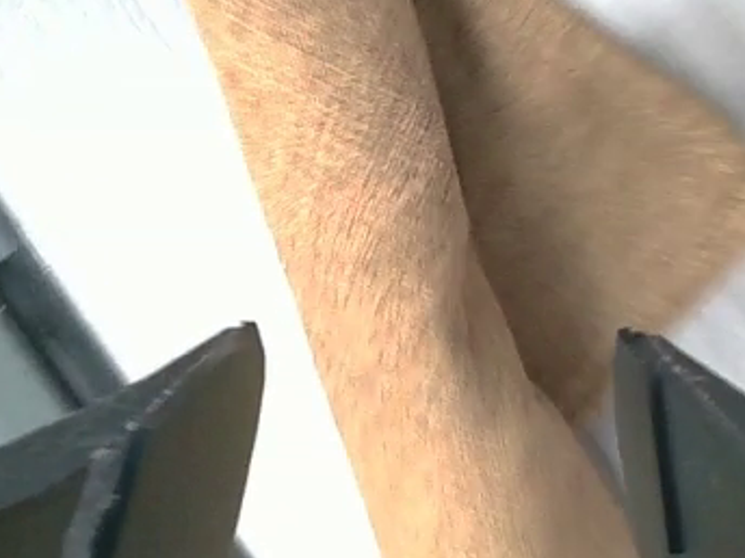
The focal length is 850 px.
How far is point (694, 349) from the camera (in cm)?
20.4
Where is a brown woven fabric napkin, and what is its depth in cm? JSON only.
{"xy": [490, 191], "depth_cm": 21.4}
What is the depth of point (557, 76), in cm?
19.7
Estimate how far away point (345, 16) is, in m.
0.175
